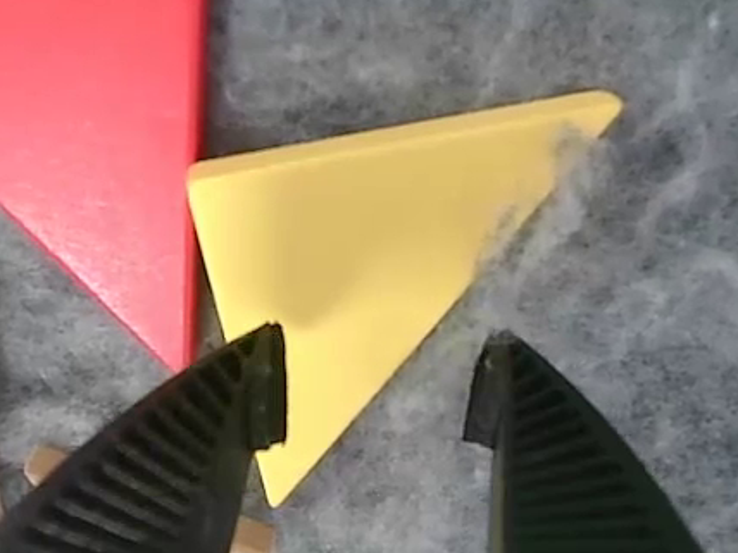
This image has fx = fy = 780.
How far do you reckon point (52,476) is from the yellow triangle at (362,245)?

6.1 cm

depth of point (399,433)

15.3 cm

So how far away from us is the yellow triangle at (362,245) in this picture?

13.3 cm

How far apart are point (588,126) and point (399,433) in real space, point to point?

6.8 cm

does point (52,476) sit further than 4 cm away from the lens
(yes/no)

yes

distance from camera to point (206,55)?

12.7 cm

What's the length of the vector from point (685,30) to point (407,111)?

4.6 cm

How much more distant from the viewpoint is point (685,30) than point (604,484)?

2.9 cm

